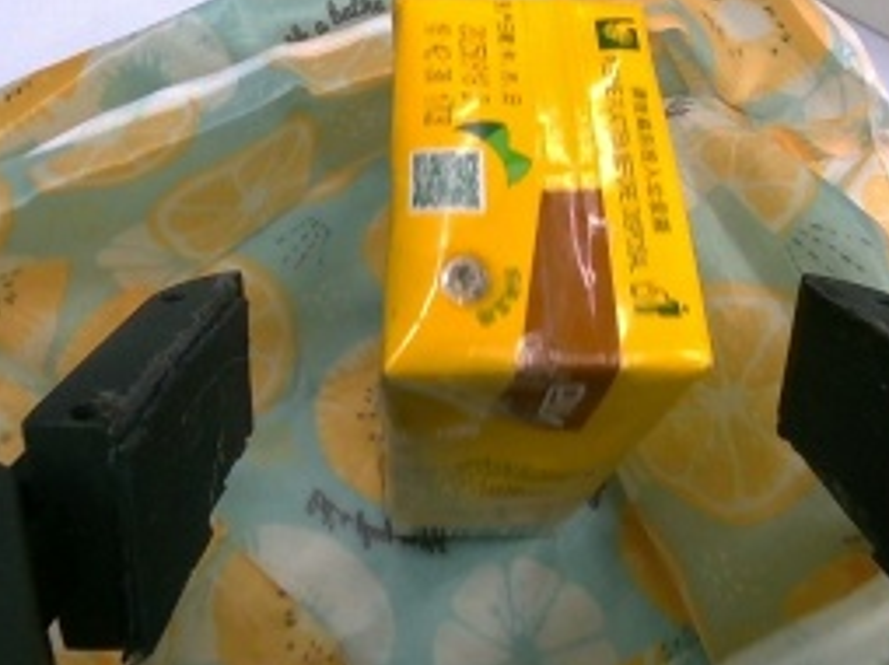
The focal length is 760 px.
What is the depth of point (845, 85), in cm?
19.9
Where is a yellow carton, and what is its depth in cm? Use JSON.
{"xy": [547, 334], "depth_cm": 9.1}
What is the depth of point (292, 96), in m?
0.154
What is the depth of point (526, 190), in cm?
9.9
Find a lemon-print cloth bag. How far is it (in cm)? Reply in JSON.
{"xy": [169, 159], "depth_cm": 15.3}
